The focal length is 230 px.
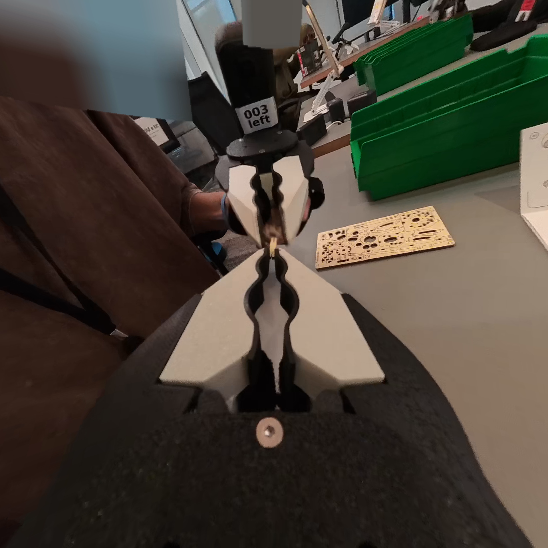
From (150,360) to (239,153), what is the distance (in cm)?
21.0

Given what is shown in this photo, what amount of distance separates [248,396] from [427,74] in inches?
43.95

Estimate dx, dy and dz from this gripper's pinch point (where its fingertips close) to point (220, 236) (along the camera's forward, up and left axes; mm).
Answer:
(292, 58, 103)

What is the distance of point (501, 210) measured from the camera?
10.87 inches

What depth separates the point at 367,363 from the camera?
2.69 inches

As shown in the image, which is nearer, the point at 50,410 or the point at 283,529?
the point at 283,529

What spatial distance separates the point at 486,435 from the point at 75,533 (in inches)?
8.54

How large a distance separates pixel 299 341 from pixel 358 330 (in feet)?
0.07

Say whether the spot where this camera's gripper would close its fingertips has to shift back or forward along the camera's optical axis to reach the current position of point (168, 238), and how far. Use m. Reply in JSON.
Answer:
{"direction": "forward", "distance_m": 0.174}

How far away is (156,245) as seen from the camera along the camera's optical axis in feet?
1.02

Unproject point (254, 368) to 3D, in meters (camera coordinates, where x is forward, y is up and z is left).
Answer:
(0.250, -0.103, 0.021)

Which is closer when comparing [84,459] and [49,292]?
[84,459]

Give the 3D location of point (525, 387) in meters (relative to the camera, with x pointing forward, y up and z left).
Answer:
(0.161, -0.079, -0.176)

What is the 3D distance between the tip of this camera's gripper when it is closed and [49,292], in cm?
20.4

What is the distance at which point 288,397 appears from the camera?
220 mm

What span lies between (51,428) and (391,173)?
484 mm

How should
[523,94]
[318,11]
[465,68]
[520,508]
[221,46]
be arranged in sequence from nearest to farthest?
[520,508] → [221,46] → [523,94] → [465,68] → [318,11]

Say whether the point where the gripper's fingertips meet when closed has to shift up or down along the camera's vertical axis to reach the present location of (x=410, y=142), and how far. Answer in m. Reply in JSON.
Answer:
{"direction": "up", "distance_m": 0.169}

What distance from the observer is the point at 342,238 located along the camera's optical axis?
357 millimetres

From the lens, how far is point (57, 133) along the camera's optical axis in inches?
9.09

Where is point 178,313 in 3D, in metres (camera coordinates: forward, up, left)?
(0.086, -0.015, 0.036)

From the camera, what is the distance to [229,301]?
0.09 meters

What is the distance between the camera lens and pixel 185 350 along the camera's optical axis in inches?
2.85

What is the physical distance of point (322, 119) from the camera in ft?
2.37

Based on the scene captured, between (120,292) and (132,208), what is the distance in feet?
0.35

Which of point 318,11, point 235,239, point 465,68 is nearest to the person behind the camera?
point 465,68
